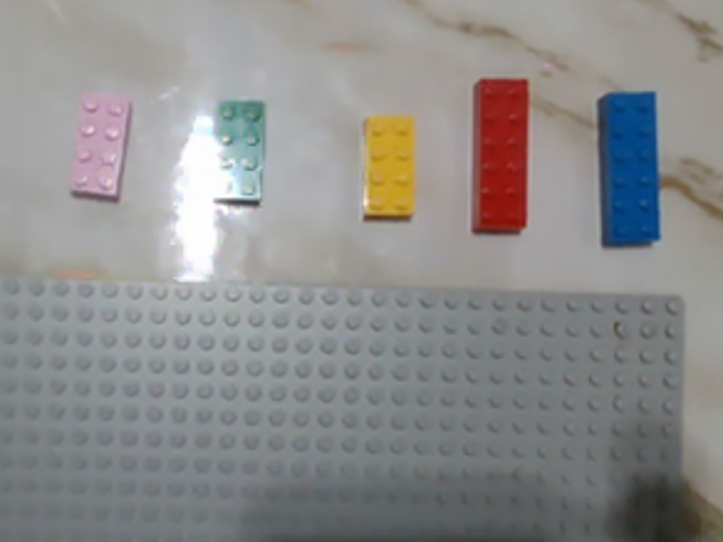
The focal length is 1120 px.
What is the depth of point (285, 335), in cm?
36.3
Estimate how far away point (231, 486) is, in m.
0.361
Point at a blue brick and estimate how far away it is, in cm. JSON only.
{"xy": [625, 110], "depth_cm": 36.2}
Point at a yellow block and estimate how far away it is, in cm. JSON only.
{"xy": [389, 129], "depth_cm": 36.1}
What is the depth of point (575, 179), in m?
0.369
